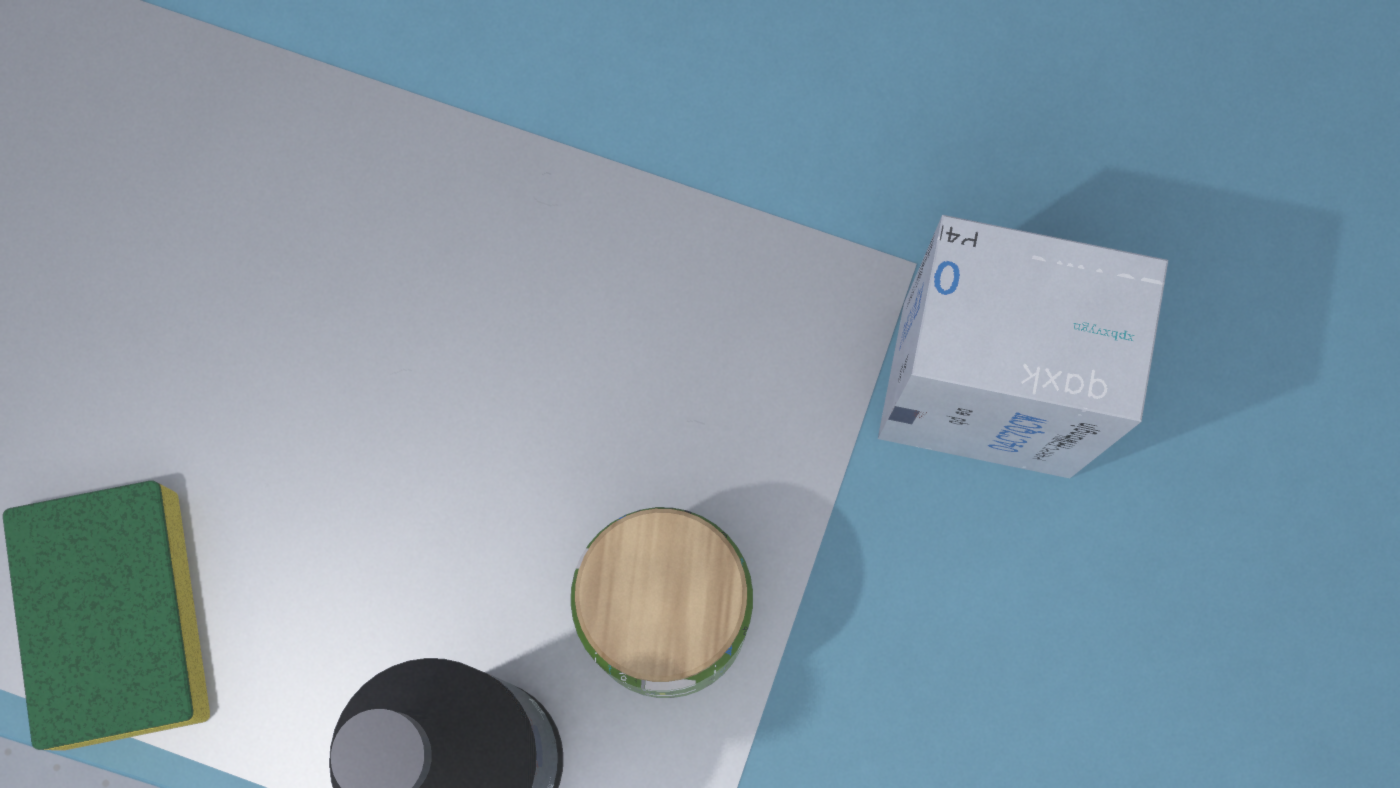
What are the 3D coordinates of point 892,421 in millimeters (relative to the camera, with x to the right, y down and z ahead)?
(90, 13, 881)

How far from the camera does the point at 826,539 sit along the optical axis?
92.1 cm

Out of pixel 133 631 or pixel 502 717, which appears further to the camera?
pixel 133 631

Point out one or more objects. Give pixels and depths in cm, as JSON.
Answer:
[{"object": "box", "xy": [1022, 348], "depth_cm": 78.0}]

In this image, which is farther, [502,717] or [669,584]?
[669,584]

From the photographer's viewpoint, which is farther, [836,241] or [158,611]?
[836,241]

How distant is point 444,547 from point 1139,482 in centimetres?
34.3

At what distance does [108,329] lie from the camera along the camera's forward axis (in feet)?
3.09

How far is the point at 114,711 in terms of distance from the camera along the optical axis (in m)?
0.87

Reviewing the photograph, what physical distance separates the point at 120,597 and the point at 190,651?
0.135 ft

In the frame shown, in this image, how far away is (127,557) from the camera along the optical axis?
0.88 m

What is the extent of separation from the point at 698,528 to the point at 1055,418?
0.523ft

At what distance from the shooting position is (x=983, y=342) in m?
0.78

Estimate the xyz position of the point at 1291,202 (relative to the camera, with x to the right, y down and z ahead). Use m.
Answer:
(0.300, -0.097, 0.955)

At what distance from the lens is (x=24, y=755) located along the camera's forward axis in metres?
1.58

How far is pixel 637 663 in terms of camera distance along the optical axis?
2.593ft

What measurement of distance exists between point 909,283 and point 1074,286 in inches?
6.60

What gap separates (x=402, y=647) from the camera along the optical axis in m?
0.91
